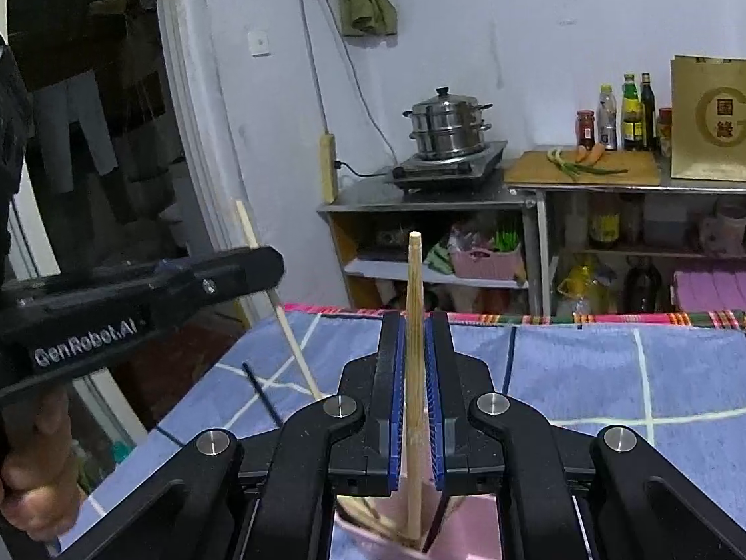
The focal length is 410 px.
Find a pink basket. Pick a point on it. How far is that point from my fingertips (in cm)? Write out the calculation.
Where the fingertips would meet: at (414, 334), depth ≈ 12.9 cm
Pink basket: at (470, 263), depth ≈ 126.6 cm
Forward = object depth - fingertip depth = 126.6 - 12.9 = 113.7 cm
Right of the fingertips ≈ 18.6 cm
Down from the fingertips ≈ 9.2 cm
Straight-line distance = √(forward² + right² + down²) = √(113.7² + 18.6² + 9.2²) = 115.6 cm
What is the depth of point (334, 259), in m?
1.508
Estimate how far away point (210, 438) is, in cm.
6.5
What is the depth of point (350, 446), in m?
0.070
